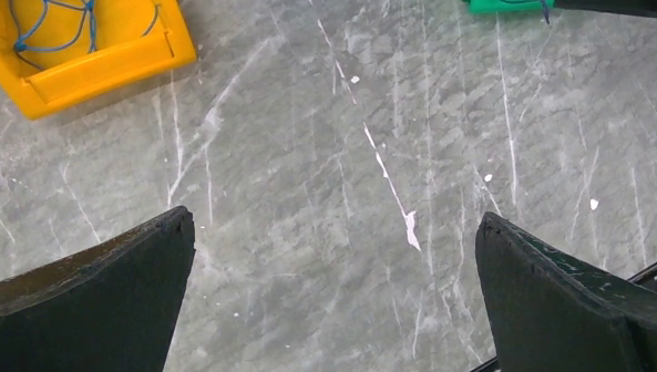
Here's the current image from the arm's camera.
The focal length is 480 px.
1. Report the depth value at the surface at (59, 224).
Somewhere near 346 millimeters.
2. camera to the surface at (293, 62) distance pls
Close to 394 millimeters.
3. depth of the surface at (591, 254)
I'd estimate 414 millimeters.
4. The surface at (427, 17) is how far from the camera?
I'd estimate 422 millimeters.
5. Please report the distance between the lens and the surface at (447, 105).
About 412 millimeters from the camera.
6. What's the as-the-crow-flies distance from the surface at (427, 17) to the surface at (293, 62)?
About 132 millimeters.
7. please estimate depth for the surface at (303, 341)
The camera is 362 millimeters from the surface at (303, 341).
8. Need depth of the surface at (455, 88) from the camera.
Approximately 416 millimeters.
